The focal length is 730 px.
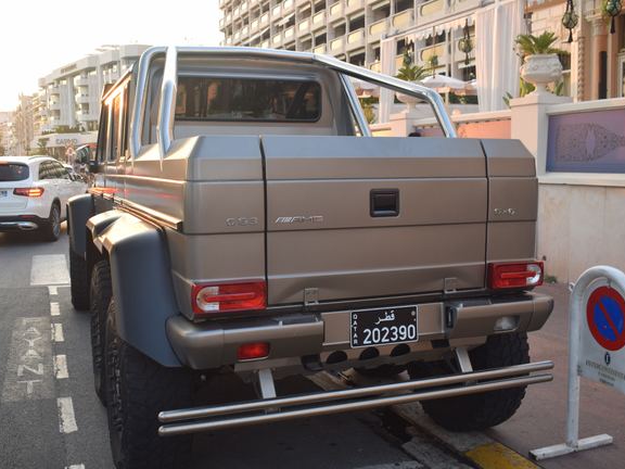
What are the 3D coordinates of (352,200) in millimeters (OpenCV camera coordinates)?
(178, -154, 3307)

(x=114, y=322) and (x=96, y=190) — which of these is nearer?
(x=114, y=322)

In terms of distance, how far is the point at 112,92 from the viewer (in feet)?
19.1

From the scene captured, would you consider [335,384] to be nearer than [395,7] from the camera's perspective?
Yes

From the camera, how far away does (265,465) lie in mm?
3905

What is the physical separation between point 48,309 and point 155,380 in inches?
196

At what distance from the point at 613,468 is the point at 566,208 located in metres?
5.12

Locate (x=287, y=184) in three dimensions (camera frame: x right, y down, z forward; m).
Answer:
(-0.11, -0.22, 3.16)

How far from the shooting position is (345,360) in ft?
11.4

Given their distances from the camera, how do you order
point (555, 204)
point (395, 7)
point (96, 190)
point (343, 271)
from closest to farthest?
point (343, 271)
point (96, 190)
point (555, 204)
point (395, 7)

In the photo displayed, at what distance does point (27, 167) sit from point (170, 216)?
11.2m

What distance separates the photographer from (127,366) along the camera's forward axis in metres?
3.39

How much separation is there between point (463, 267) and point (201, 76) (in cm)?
235

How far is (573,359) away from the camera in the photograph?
3.87 meters

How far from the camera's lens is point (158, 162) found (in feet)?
11.8

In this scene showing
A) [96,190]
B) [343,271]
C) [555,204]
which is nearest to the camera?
[343,271]

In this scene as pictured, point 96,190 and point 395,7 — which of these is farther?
point 395,7

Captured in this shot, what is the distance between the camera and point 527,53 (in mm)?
11148

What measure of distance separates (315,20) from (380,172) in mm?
55044

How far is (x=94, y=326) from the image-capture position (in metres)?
4.66

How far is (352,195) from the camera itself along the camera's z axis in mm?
3306

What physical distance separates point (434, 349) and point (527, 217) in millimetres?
800

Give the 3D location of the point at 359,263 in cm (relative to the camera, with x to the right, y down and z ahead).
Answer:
(22, 13, 337)
